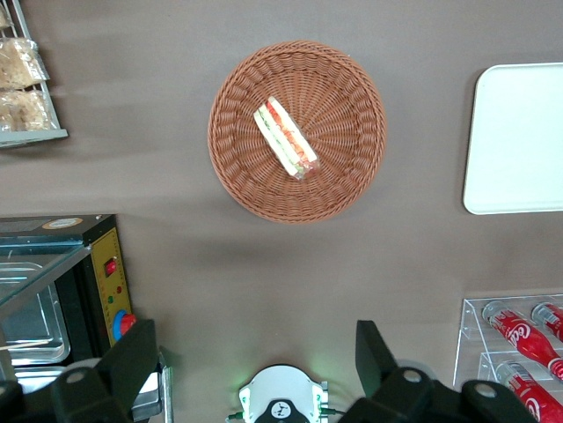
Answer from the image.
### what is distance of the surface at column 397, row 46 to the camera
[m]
0.573 m.

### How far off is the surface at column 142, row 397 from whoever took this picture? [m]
0.664 m.

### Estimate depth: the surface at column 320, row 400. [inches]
29.5 in.

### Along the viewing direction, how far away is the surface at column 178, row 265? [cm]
67.7 cm.

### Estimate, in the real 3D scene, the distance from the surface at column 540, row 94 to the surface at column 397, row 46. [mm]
271 mm.

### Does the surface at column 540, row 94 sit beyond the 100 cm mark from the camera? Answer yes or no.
No.

